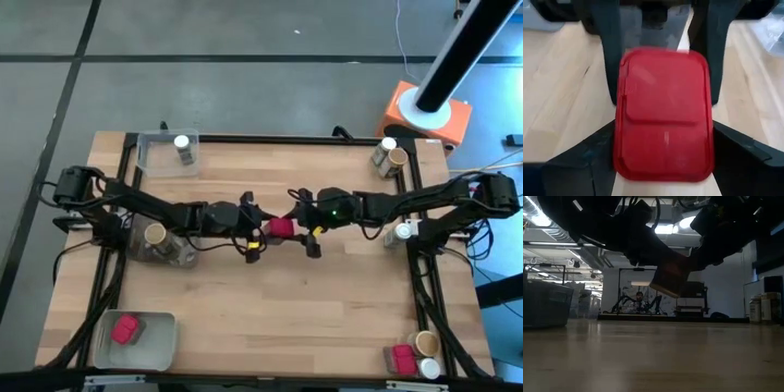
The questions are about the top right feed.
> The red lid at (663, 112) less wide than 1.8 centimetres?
No.
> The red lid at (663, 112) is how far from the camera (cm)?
Approx. 8.0 centimetres.
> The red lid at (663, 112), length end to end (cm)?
Approx. 6.2 centimetres.
